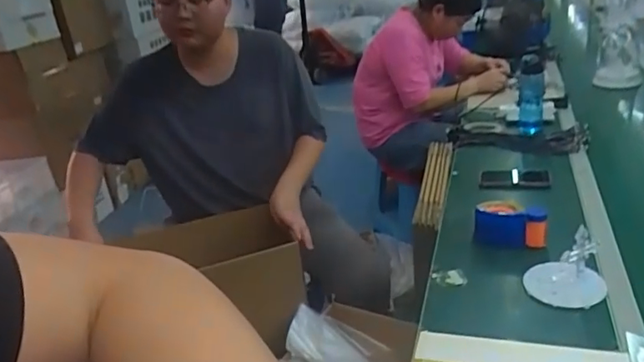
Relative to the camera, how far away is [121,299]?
0.797 ft

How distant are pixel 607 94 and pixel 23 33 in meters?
2.541

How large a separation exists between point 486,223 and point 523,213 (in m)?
0.074

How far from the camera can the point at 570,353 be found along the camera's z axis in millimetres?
832

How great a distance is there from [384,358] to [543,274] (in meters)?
0.450

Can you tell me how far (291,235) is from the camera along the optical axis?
1.262m

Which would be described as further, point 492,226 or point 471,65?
point 471,65

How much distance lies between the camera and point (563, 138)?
4.967 feet

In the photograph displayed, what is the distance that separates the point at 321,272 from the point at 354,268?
0.365ft

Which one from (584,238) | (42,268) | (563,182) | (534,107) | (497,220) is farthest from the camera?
(534,107)

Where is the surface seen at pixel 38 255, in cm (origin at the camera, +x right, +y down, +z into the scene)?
(-12.5, 3.3, 24.1)

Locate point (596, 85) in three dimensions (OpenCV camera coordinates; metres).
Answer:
(1.031, -0.360, 2.059)

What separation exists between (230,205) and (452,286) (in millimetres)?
681

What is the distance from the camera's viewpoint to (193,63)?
1448 mm

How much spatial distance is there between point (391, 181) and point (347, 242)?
810mm

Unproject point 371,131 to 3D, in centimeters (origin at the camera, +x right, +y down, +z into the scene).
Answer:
(20.1, -20.1, 220.9)

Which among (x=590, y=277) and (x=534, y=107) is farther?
(x=534, y=107)

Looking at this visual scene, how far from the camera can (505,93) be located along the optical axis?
2014mm

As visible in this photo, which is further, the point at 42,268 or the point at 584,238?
the point at 584,238

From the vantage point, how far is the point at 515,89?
202.6 cm

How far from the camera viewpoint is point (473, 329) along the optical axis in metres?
0.889

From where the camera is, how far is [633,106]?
200.3 centimetres

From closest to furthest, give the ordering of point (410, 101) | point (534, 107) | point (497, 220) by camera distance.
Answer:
point (497, 220) → point (534, 107) → point (410, 101)
